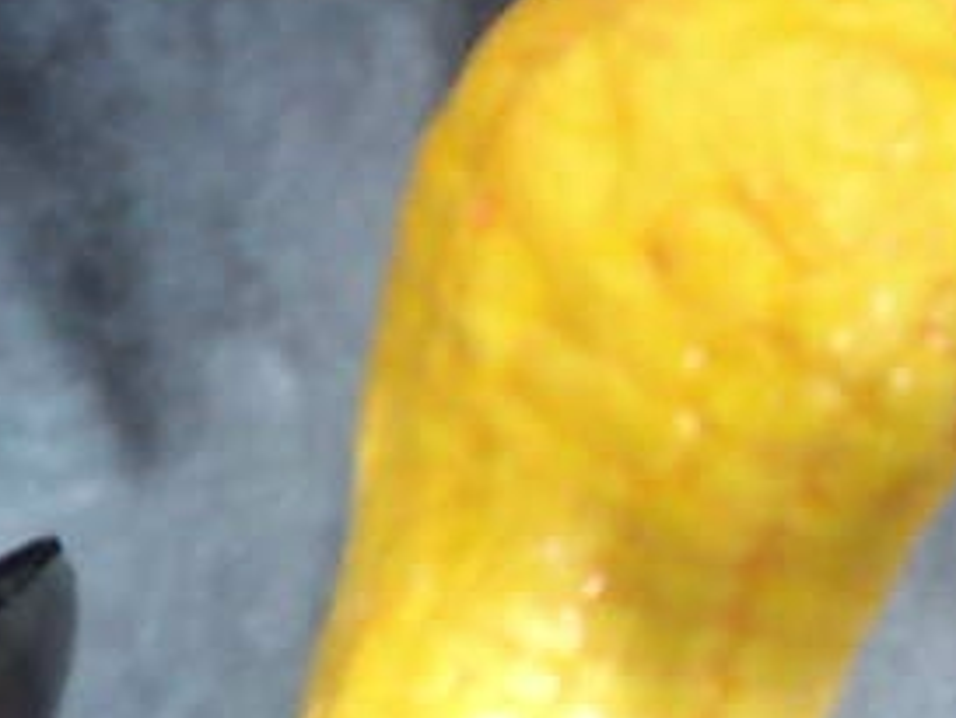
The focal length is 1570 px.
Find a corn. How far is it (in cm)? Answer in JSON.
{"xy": [667, 499], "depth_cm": 9.8}
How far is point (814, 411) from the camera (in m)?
0.095
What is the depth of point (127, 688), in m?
0.153
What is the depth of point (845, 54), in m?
0.093
